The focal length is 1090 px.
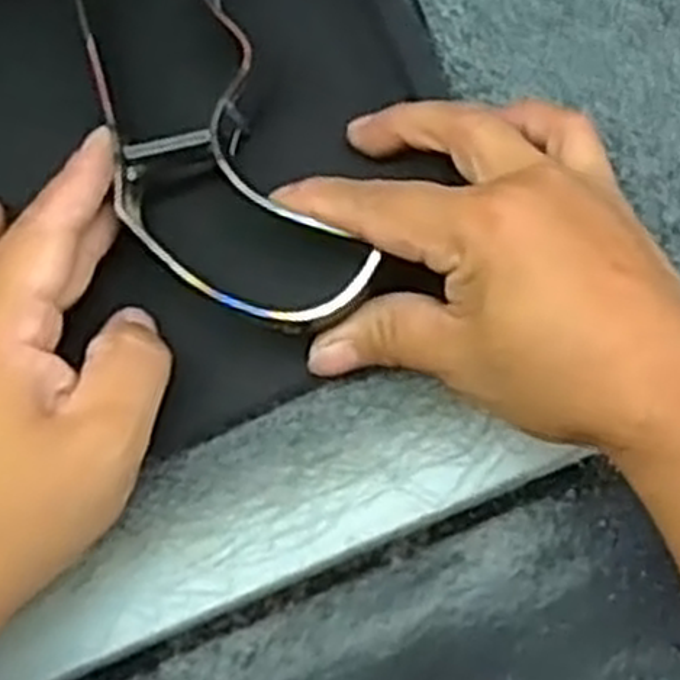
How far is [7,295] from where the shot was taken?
1.071 ft

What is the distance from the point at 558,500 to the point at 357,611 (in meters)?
0.079

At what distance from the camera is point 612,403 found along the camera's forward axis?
0.299 metres

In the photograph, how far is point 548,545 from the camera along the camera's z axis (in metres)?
0.391

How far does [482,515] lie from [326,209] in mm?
129

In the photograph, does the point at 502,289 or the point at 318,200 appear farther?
the point at 318,200

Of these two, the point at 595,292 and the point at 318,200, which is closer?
the point at 595,292

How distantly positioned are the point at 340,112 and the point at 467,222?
95 mm

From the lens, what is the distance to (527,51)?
0.396 metres

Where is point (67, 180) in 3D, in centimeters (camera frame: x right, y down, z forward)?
(-8.3, -5.0, 34.9)

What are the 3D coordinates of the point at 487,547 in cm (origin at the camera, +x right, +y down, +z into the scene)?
(5.3, 7.1, 39.3)

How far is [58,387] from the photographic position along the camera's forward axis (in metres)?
0.337

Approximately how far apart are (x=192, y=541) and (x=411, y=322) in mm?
100

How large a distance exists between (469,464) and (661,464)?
0.272ft

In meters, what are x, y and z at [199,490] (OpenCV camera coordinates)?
(-0.044, 0.047, 0.377)

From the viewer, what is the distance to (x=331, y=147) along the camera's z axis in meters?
0.385

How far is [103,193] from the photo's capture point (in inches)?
14.10

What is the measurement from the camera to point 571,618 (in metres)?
0.384

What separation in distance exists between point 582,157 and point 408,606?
0.164 m

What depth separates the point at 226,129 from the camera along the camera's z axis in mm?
369
